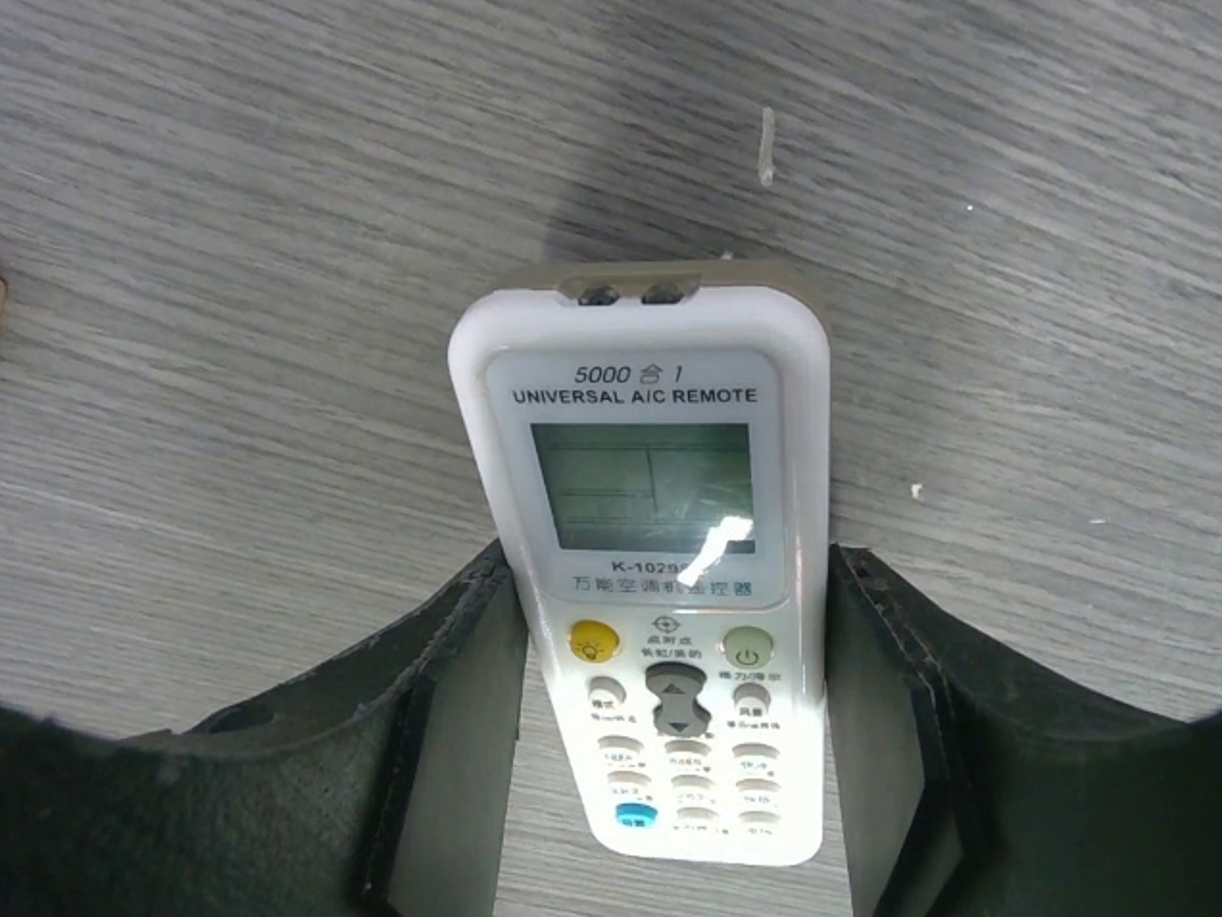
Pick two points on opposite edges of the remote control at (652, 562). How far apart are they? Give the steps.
Physical size: about 4.9 cm
Edges: (510, 562), (825, 562)
Size in the image = 825 - 510 = 315 px
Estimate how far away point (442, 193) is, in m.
0.124
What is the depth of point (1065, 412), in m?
0.144
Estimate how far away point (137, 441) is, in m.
0.146
